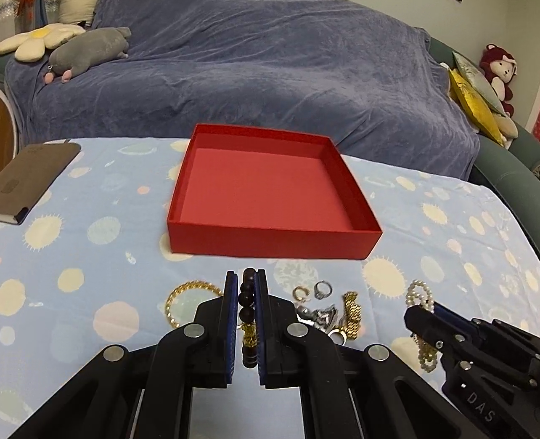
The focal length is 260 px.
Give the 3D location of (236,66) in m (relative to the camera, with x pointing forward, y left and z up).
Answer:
(0.926, 0.127, 0.621)

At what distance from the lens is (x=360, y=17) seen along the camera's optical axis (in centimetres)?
109.7

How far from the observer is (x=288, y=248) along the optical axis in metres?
0.285

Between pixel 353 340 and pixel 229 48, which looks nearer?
pixel 353 340

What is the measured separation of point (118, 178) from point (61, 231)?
126 millimetres

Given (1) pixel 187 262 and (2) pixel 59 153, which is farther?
(2) pixel 59 153

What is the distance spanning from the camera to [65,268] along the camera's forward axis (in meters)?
0.223

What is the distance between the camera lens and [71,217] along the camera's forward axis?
276 mm

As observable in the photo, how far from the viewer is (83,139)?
1.378 ft

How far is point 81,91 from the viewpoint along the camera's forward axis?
27.31 inches

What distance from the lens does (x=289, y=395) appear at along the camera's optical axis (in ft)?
0.613

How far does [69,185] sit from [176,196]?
213 millimetres

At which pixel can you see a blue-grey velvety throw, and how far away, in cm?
(247, 58), 101.0 cm

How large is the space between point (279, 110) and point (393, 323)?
0.766 meters

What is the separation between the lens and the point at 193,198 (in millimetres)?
342

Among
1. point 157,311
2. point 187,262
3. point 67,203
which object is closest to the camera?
point 157,311

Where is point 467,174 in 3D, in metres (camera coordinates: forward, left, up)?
(1.018, -0.994, 0.215)

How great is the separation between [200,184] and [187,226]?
135mm
